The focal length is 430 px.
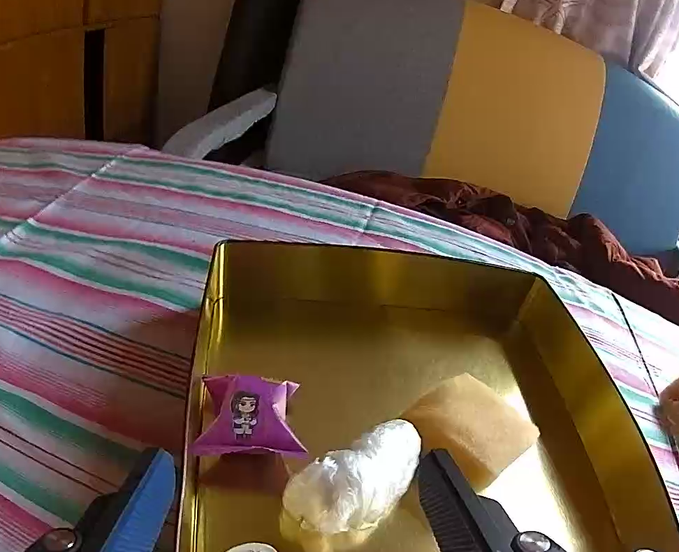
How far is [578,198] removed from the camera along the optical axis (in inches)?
36.74

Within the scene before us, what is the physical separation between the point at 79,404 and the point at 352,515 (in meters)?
0.17

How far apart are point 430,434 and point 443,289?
0.500ft

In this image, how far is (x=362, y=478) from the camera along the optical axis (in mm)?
178

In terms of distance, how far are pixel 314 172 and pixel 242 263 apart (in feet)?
2.52

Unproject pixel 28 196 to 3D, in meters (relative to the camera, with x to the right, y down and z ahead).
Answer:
(-0.353, -0.107, 0.398)

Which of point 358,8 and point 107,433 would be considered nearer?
point 107,433

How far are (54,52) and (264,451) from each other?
40.30 inches

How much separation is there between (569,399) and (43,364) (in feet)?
1.27

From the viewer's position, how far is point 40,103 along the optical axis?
752 millimetres

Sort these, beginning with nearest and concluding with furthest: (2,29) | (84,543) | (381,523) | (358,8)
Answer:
(84,543) < (381,523) < (2,29) < (358,8)

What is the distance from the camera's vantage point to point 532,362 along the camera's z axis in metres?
0.33

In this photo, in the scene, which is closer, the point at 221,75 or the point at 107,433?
the point at 107,433

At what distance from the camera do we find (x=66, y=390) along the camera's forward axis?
0.22m

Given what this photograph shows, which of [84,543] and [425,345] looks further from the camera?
[425,345]

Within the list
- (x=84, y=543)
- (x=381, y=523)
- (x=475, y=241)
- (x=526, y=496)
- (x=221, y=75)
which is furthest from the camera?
(x=221, y=75)

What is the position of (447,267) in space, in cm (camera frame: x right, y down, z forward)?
(8.6, -0.8, 33.5)

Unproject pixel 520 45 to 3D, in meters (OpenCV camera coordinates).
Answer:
(0.437, -0.559, 0.849)

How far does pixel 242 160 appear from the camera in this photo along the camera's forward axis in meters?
1.05

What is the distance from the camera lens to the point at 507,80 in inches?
34.57

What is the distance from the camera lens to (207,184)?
1.561 feet

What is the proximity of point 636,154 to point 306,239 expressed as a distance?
96.3 centimetres

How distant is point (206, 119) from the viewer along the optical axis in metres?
0.73
